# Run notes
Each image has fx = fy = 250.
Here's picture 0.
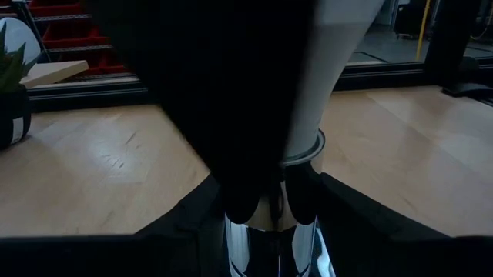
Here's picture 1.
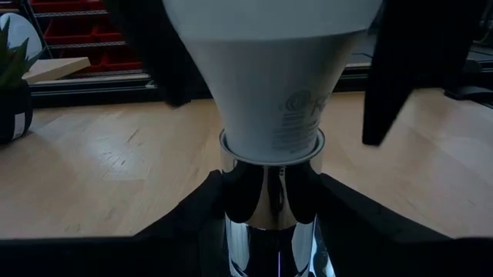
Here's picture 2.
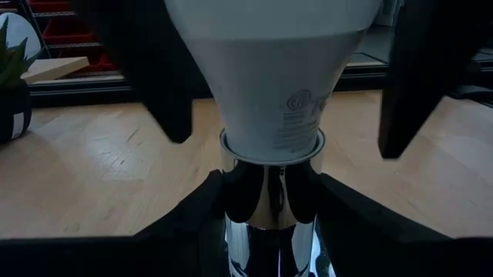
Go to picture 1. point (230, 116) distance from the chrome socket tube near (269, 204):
0.033 metres
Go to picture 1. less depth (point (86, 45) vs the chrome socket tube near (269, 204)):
the chrome socket tube near (269, 204)
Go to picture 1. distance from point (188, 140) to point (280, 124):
0.200 metres
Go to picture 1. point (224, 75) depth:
0.063 metres
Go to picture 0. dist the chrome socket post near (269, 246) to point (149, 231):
0.046 metres
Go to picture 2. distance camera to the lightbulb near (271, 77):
0.060 metres
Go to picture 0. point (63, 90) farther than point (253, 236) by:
0.302 metres
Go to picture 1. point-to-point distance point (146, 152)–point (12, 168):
0.121 metres
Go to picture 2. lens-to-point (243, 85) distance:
0.063 metres
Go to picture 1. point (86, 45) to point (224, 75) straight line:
3.005 metres
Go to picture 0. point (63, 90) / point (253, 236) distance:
0.436 metres
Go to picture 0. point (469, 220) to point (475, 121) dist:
0.177 metres
